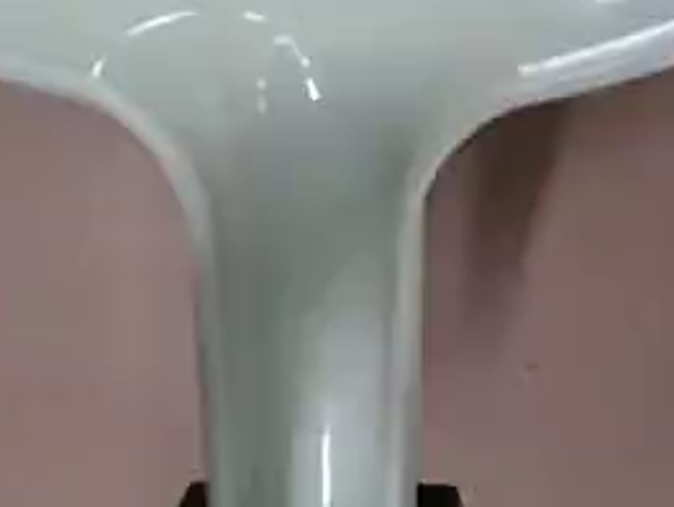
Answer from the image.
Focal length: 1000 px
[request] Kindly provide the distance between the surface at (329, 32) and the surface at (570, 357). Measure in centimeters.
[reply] about 11.8 centimeters
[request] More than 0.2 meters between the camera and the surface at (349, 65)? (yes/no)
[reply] no
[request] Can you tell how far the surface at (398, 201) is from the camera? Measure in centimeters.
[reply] about 13.0 centimeters
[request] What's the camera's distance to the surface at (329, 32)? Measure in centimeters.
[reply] about 13.6 centimeters
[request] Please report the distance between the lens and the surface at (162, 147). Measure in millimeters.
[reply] about 122 millimeters
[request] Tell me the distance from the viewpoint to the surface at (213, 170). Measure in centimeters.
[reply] about 12.5 centimeters
